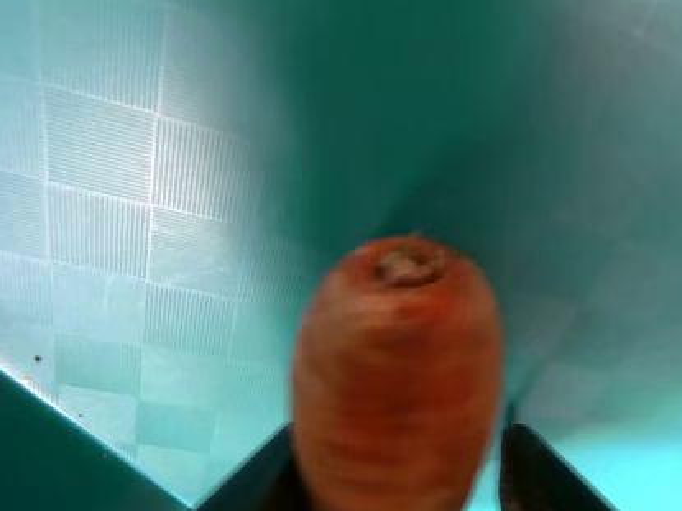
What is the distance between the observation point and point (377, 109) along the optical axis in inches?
2.53

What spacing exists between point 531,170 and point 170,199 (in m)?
0.05

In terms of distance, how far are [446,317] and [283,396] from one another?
4.0 cm

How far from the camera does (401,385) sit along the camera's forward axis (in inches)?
2.53

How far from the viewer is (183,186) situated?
71 millimetres

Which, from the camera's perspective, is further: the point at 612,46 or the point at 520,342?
the point at 520,342

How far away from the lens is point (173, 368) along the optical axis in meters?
0.09

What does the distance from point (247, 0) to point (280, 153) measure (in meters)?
0.02

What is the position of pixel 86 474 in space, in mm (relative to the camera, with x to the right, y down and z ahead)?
(-44, 38, 99)

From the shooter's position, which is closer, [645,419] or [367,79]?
[367,79]

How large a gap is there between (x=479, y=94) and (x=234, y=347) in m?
0.05

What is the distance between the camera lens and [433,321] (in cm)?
6.2

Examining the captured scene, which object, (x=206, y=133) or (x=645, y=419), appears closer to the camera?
(x=206, y=133)

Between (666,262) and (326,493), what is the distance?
59mm

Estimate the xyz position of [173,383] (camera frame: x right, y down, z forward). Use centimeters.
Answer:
(-2.7, 2.1, 9.1)

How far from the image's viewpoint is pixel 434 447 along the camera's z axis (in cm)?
6.7

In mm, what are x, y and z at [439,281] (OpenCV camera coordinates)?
(12, 3, 64)

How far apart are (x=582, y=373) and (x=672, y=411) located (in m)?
0.02

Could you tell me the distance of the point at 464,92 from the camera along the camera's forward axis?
6.3 cm

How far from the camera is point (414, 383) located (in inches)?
2.52

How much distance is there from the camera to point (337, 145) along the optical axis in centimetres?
6.7
